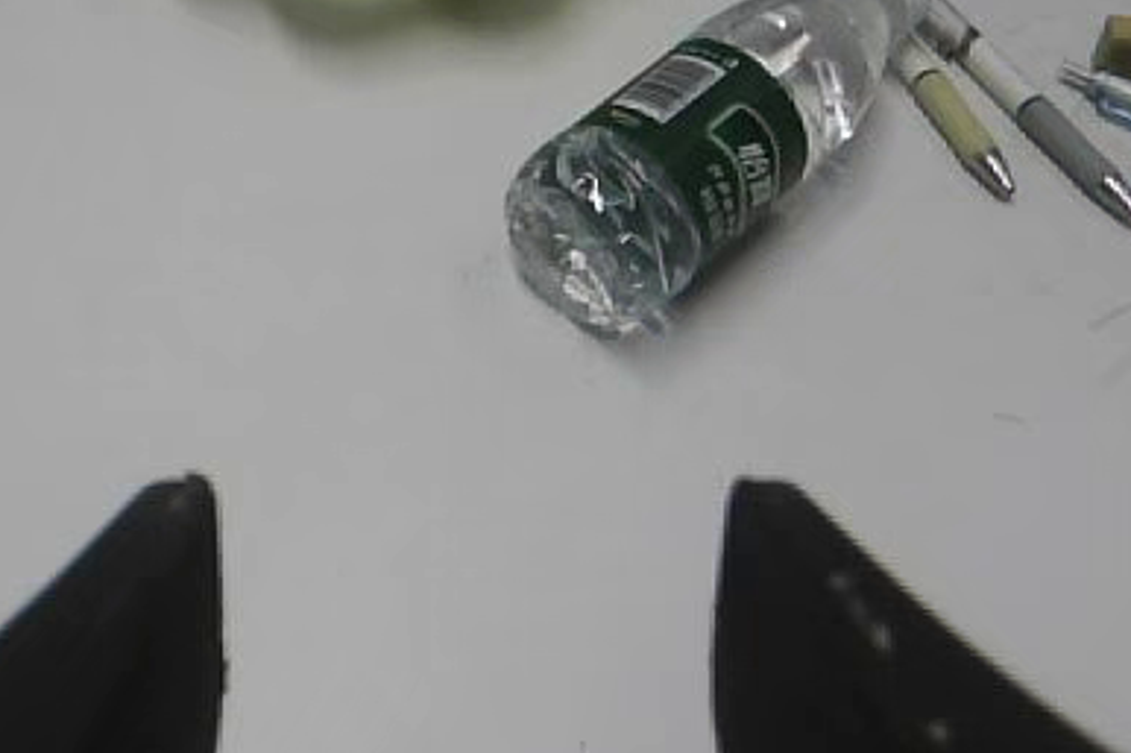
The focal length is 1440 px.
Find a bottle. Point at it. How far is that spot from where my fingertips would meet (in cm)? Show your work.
Where the fingertips would meet: at (464, 621), depth: about 12.0 cm
Bottle: at (654, 183), depth: about 40.7 cm
Forward = object depth - fingertip depth = 40.7 - 12.0 = 28.7 cm
Right of the fingertips: about 6.1 cm
Down from the fingertips: about -3.9 cm
Total distance = sqrt(forward^2 + right^2 + down^2) = sqrt(28.7^2 + 6.1^2 + (-3.9)^2) = 29.6 cm
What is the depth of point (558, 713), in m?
0.361
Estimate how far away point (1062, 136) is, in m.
0.479
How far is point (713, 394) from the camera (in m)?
0.424
